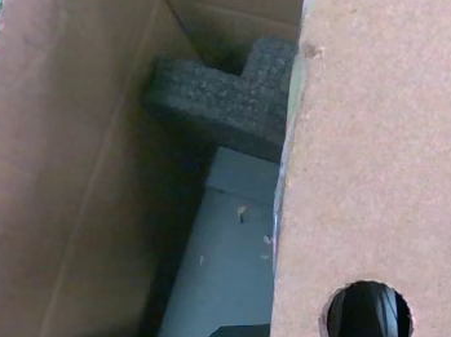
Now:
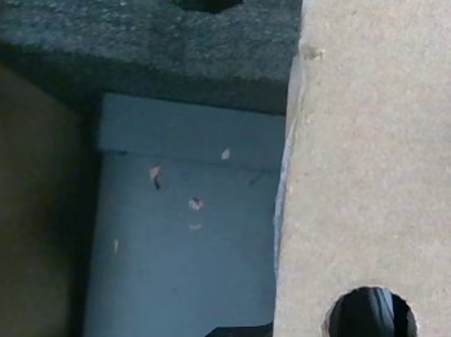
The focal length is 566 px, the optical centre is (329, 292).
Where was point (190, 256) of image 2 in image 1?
[257, 278]
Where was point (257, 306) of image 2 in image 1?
hidden
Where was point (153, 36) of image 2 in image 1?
[268, 117]
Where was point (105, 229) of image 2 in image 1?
[196, 246]
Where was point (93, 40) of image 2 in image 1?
[226, 113]
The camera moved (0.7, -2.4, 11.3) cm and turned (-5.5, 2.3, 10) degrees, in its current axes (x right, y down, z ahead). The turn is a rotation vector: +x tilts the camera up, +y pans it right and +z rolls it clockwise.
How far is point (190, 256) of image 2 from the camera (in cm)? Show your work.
In image 1: (257, 278)
Lens distortion: small
Corrected for the turn = (257, 278) rotated by (5.5, -2.3, -10) degrees = (227, 238)
Shift in x = 227 − 190 = 37 px
Pixels from centre = 227 − 329 = -102 px
Depth = (focal length × move right − pixels from centre × move ahead) / shift = (566 × 0.7 − (-102) × 11.3) / 37 = (396.2 − (-1152.6)) / 37 = 1548.8 / 37 = 41.9 cm
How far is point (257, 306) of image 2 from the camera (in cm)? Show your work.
In image 1: hidden, so can't triangulate
Depth by eye ≈ 42.8 cm
